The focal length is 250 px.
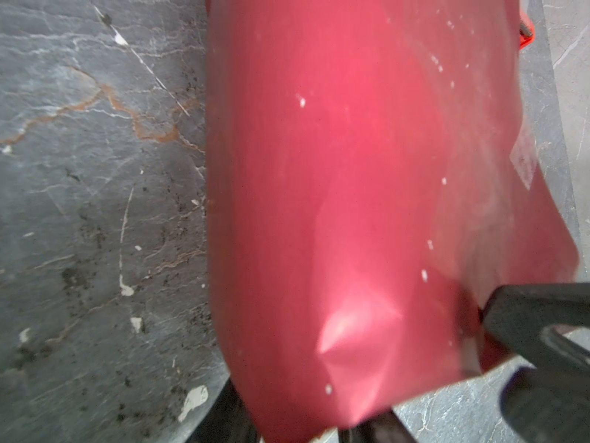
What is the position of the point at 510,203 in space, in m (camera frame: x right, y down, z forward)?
(0.082, -0.006, 0.092)

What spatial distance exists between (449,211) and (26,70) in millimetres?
146

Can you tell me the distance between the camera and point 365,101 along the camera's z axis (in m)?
0.05

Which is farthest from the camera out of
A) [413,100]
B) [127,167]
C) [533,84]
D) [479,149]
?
[533,84]

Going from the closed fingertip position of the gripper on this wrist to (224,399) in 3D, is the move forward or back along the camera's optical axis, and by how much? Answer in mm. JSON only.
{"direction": "back", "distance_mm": 27}

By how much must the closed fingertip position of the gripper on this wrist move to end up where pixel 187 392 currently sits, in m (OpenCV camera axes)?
(-0.046, 0.018, 0.009)

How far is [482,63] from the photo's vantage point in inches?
3.46

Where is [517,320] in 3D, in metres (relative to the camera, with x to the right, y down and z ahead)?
(0.066, 0.028, 0.073)

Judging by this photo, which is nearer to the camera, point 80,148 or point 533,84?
point 80,148

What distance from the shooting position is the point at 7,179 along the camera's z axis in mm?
84

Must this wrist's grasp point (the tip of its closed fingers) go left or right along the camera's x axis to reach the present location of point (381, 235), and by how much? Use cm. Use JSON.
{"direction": "right", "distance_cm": 1.7}

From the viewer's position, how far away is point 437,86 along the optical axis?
6.6cm

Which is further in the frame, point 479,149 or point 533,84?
point 533,84

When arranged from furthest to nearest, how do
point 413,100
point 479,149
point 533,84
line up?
point 533,84 → point 479,149 → point 413,100

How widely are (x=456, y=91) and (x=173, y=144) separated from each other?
10.9 centimetres

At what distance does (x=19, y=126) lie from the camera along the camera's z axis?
86 millimetres

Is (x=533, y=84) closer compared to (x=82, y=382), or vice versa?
(x=82, y=382)

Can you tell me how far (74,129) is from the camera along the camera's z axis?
0.09 meters

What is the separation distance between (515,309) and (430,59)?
0.07 meters

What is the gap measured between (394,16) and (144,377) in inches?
5.41

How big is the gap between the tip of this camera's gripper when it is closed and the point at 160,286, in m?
0.06

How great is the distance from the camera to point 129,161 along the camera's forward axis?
100 millimetres

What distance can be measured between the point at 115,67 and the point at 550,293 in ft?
0.54

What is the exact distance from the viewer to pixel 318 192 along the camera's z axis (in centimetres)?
4.8

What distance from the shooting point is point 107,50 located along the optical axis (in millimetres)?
99

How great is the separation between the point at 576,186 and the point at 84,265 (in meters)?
0.69

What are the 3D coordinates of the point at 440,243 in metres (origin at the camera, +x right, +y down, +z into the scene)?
(0.037, 0.005, 0.063)
